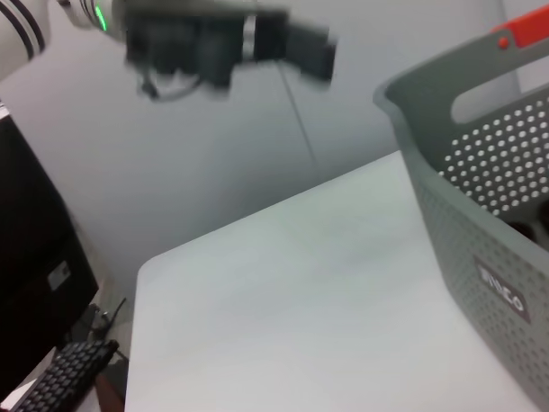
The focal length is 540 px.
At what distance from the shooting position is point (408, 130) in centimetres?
36.1

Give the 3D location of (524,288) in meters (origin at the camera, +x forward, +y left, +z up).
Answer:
(0.282, -0.128, -0.042)

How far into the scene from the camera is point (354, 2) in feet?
2.42

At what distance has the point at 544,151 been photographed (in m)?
0.48

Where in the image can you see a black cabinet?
(24, 258)

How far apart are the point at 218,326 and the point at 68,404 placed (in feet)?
1.39

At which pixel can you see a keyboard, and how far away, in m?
(57, 383), 0.887 m

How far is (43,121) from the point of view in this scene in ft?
2.57

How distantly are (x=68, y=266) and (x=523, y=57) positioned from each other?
75.2 cm

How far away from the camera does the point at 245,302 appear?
1.883 feet

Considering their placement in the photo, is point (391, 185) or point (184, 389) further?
point (391, 185)

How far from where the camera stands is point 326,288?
0.54 metres

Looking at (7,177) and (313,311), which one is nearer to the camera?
(313,311)

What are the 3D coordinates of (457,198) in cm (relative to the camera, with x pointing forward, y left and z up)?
(31.2, -10.4, 0.4)

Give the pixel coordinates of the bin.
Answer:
(488, 213)

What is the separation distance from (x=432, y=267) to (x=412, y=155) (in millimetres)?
180

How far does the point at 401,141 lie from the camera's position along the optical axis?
370 mm

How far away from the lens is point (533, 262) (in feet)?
0.82

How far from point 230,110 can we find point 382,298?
1.327ft

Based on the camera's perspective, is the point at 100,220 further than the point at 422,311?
Yes
